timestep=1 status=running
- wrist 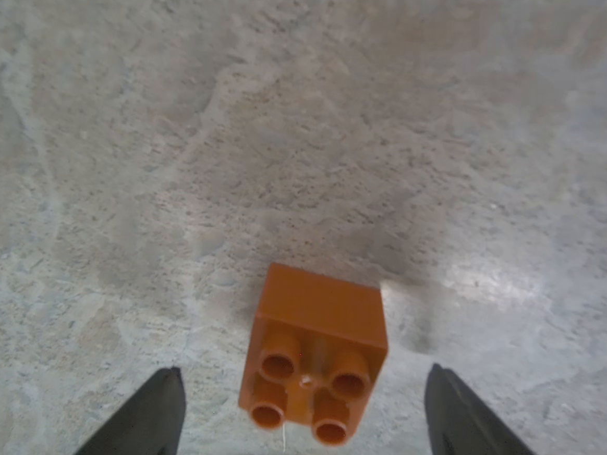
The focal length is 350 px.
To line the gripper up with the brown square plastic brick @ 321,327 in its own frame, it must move 25 millimeters up.
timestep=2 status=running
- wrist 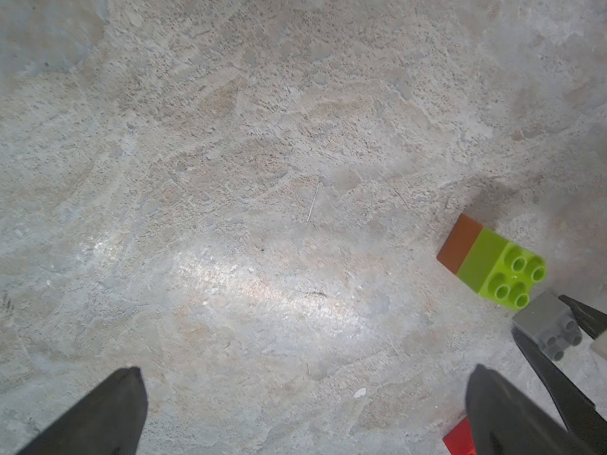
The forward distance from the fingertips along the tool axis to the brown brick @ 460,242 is 106 millimeters.
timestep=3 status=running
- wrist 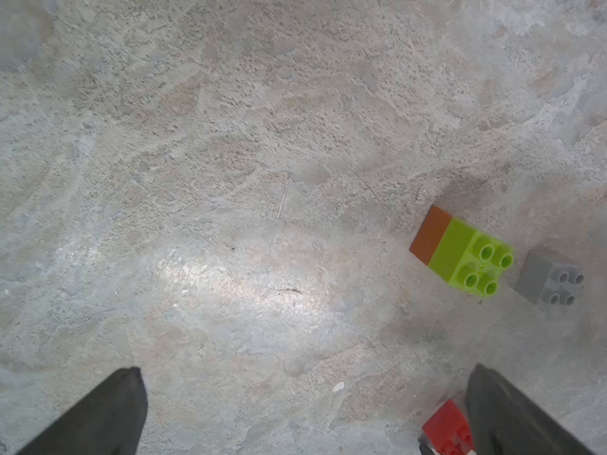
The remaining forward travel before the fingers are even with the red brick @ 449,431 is 91 millimeters.
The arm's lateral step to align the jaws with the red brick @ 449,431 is 107 millimeters right.
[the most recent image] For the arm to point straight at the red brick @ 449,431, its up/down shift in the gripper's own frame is 183 millimeters down.
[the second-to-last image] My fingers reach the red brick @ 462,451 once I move 116 millimeters right, 194 millimeters down and 84 millimeters forward.
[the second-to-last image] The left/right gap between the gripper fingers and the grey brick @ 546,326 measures 159 millimeters right.
